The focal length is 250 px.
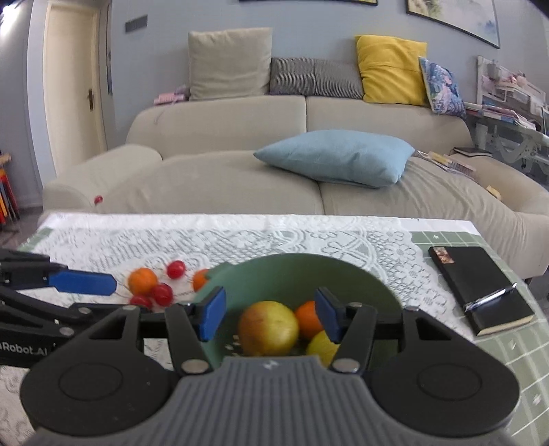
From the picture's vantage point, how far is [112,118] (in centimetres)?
231.7

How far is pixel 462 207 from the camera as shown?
61.0 cm

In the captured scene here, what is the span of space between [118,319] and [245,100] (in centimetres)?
131.0

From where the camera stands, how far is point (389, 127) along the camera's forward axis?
1.130m

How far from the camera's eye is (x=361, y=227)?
0.511 metres

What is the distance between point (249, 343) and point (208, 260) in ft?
0.726

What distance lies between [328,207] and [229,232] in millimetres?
284

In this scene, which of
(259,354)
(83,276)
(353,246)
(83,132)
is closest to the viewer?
(83,276)

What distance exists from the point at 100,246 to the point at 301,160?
58.7cm

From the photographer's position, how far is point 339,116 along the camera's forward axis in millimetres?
1149

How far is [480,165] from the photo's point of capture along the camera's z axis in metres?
0.860

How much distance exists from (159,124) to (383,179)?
1155mm

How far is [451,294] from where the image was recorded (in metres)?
0.318

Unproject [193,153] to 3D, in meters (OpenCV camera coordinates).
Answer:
(-0.397, -0.396, 1.230)

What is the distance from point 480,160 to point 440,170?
1.172ft

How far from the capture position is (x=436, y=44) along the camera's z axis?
1.004m

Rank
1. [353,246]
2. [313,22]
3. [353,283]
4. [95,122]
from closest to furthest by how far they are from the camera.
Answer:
[353,283] → [353,246] → [313,22] → [95,122]

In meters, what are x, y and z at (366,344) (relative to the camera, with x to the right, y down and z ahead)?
(0.028, 0.034, 0.067)

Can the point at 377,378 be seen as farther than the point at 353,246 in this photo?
No

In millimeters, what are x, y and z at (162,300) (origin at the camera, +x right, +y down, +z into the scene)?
(-146, 93, 317)

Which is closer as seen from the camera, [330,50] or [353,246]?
[353,246]

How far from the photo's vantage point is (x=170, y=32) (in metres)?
1.116

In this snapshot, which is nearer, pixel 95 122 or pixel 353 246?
pixel 353 246
